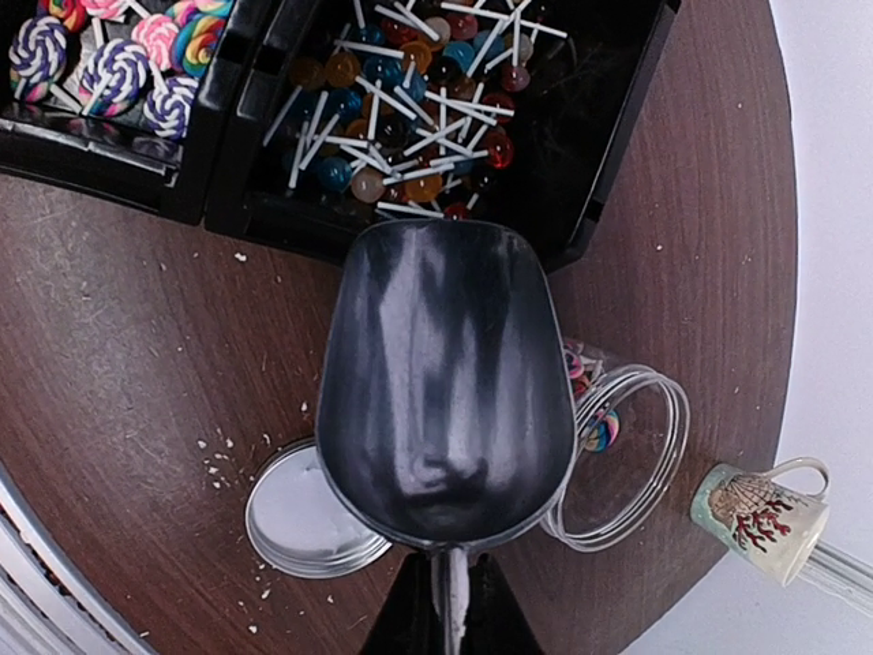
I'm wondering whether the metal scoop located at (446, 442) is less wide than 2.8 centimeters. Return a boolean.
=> false
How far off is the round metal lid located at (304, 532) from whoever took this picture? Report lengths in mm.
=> About 224 millimeters from the camera.
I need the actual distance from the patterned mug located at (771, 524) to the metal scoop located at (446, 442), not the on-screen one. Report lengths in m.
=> Around 0.430 meters.
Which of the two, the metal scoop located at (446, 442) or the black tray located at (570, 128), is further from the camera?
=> The farther one is the black tray.
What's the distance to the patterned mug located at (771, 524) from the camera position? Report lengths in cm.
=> That's 33.8 centimeters.
